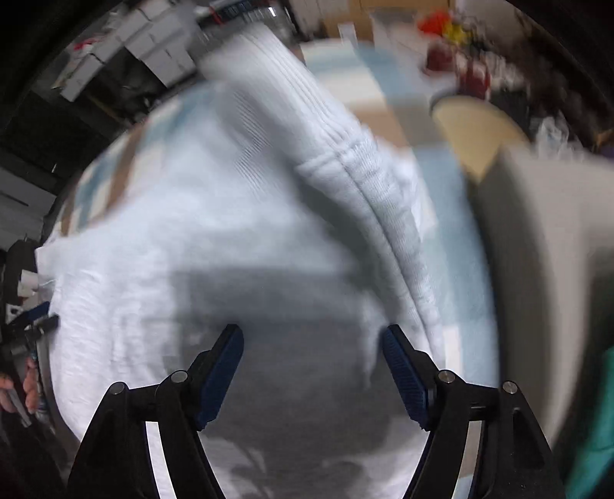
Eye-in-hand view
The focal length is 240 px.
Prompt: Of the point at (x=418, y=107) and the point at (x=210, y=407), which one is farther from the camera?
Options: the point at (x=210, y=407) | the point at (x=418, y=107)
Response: the point at (x=418, y=107)

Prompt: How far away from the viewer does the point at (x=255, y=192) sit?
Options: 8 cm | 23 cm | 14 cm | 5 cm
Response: 14 cm

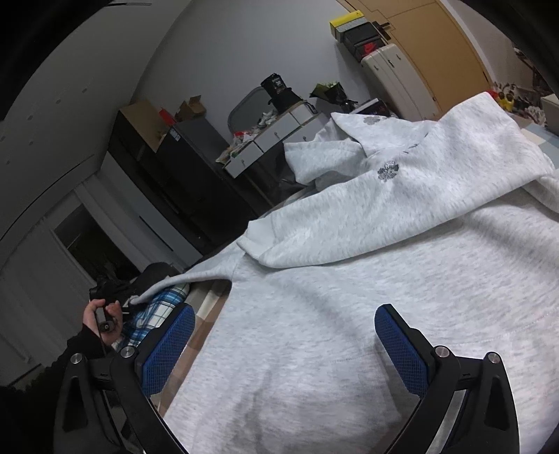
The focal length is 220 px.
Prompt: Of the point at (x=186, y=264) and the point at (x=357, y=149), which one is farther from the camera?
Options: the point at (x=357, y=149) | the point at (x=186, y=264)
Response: the point at (x=186, y=264)

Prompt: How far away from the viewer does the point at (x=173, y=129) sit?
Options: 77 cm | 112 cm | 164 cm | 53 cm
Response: 164 cm

